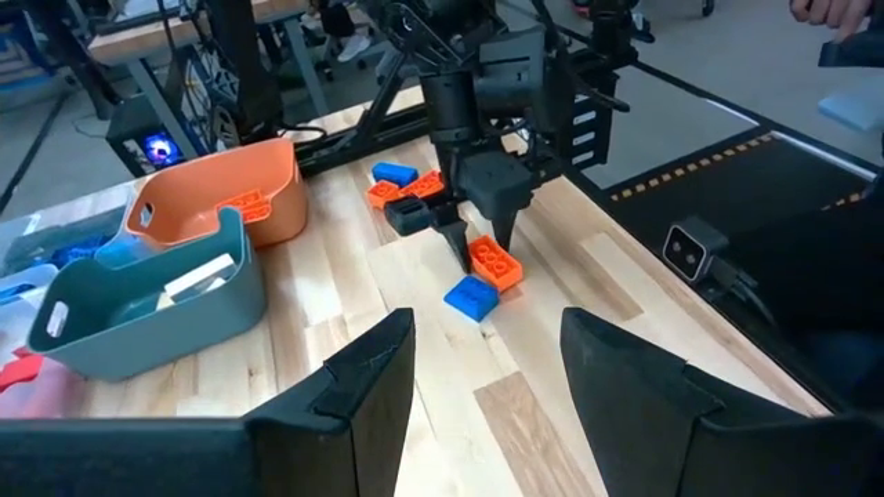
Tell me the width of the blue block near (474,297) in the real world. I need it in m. approx. 0.043 meters
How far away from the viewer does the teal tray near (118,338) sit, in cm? approx. 41.2 centimeters
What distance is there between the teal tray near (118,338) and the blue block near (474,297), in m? approx. 0.337 meters
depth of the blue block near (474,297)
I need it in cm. approx. 44.5 centimeters
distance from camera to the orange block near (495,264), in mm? approx. 468 millimeters
